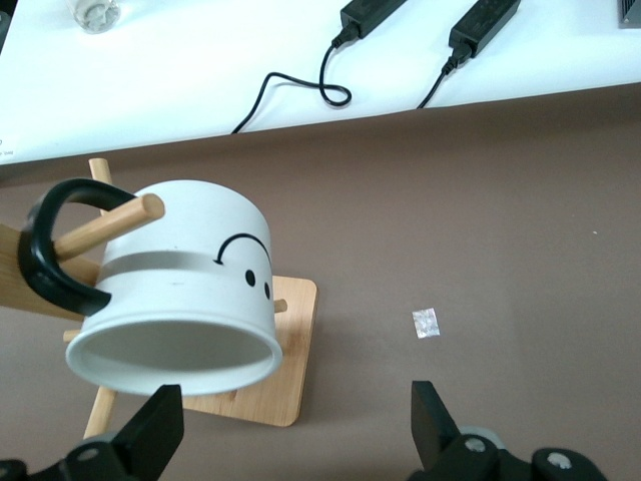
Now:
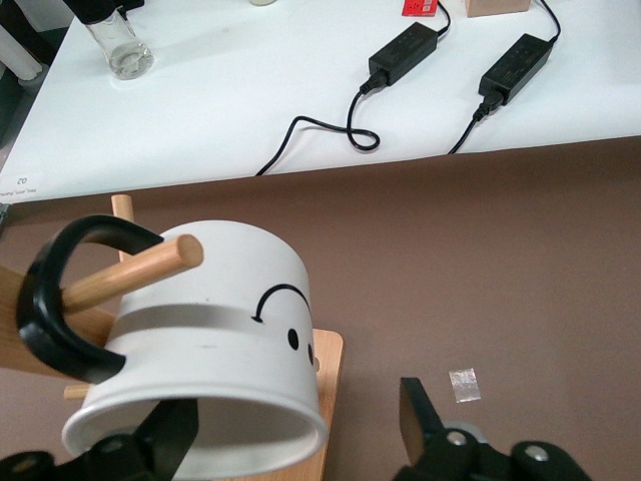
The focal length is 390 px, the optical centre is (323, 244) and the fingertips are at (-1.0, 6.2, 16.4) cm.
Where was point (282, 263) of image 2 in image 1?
[241, 215]
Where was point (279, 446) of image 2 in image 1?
[243, 366]
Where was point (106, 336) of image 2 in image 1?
[95, 280]
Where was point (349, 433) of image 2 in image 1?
[323, 368]
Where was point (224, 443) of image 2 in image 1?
[199, 367]
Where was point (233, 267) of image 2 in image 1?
[197, 219]
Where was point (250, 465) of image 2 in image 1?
[221, 383]
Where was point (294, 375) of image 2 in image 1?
[251, 305]
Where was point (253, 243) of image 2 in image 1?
[215, 198]
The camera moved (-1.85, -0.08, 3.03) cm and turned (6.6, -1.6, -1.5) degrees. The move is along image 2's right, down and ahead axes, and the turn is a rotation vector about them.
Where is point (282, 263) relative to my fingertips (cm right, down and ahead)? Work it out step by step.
Same point in image 1: (241, 215)
Lens distortion: small
Without the rotation = (241, 215) rotated by (-6.6, 1.6, 1.5) degrees = (253, 258)
Parallax in x = 253 - 282 = -29 px
Pixels from centre = 253 - 323 = -70 px
Depth = (focal length * move right - pixels from centre * move ahead) / parallax = (390 * (-1.85) - (-70) * 3.03) / (-29) = (-721.5 - (-212.1)) / (-29) = -509.4 / (-29) = 17.6 cm
Right of the camera = (x - centre x) * depth / focal length = (282 - 323) * 17.6 / 390 = -1.9 cm
Down from the camera = (y - centre y) * depth / focal length = (263 - 244) * 17.6 / 390 = 0.9 cm
Offset = (right, down, depth) - fingertips = (-1.9, 0.9, 17.6) - (-1.0, 6.2, 16.4) = (-0.9, -5.3, 1.2) cm
Would the fingertips close on that exact spot? no
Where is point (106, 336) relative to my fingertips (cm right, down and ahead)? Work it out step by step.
Same point in image 1: (95, 280)
Lens distortion: small
Without the rotation = (95, 280) rotated by (-6.6, 1.6, 1.5) degrees = (104, 319)
Parallax in y = 319 - 336 = -17 px
Pixels from centre = 319 - 244 = 75 px
Depth = (focal length * move down - pixels from centre * move ahead) / parallax = (390 * (-0.08) - 75 * 3.03) / (-17) = (-31.2 - 227.25) / (-17) = -258.45 / (-17) = 15.2 cm
Right of the camera = (x - centre x) * depth / focal length = (106 - 323) * 15.2 / 390 = -8.5 cm
Down from the camera = (y - centre y) * depth / focal length = (336 - 244) * 15.2 / 390 = 3.6 cm
Offset = (right, down, depth) - fingertips = (-8.5, 3.6, 15.2) - (-1.0, 6.2, 16.4) = (-7.5, -2.6, -1.2) cm
Would the fingertips close on that exact spot? no
